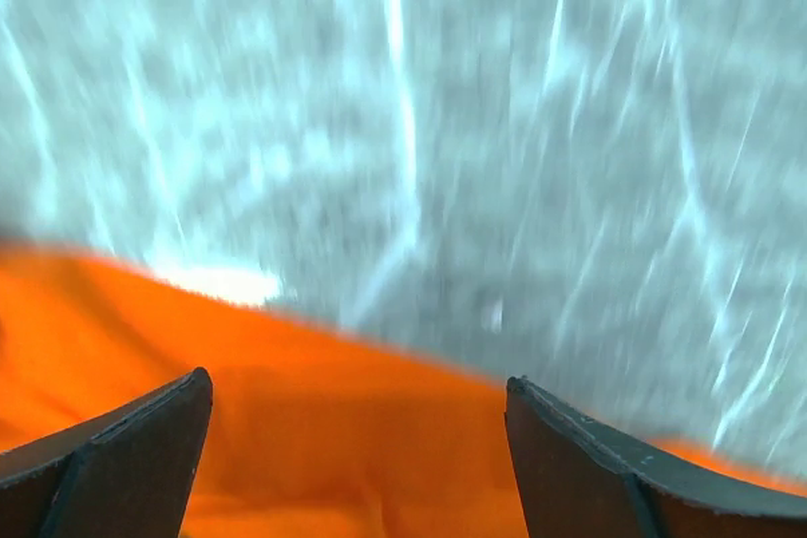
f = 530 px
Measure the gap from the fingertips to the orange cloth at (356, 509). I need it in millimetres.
Something like 82 mm.
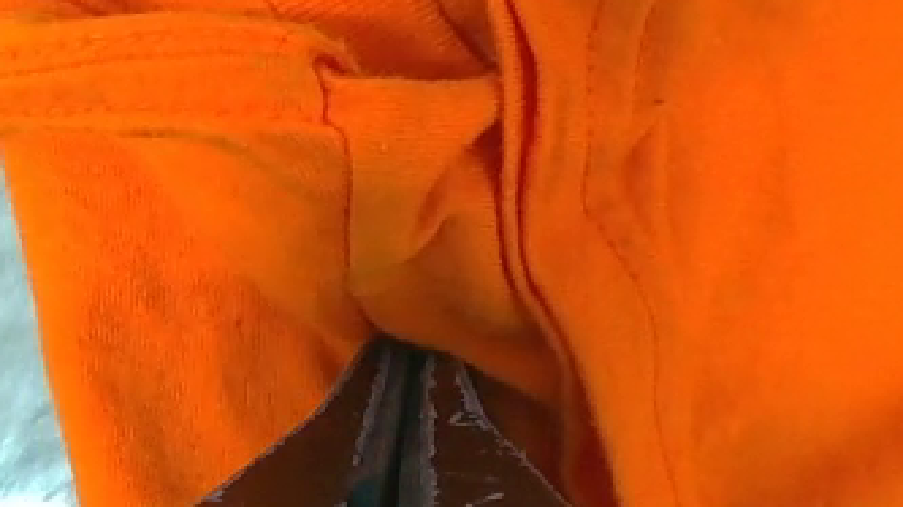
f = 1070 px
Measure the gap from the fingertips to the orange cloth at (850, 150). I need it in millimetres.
Something like 65 mm.
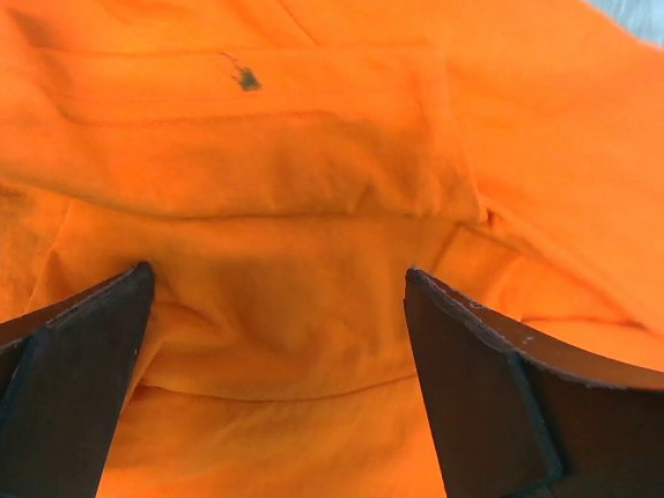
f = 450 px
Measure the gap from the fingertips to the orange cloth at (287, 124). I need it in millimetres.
Something like 53 mm.
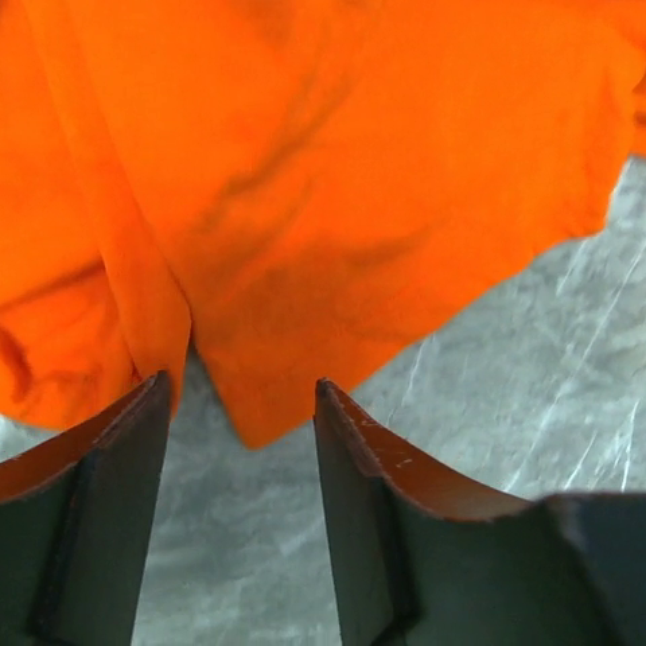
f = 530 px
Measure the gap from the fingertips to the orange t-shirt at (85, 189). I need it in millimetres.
Something like 70 mm.
